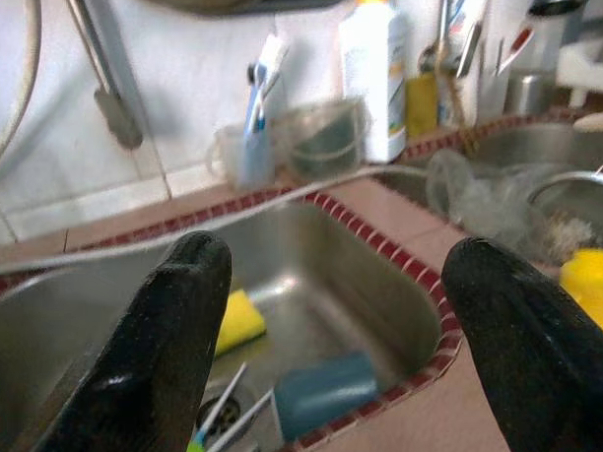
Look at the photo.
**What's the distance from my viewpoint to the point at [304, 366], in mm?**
453 millimeters

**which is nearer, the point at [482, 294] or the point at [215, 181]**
the point at [482, 294]

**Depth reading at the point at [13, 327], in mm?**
398 millimeters

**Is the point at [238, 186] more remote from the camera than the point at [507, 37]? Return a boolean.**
false

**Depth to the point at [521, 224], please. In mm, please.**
554 millimeters

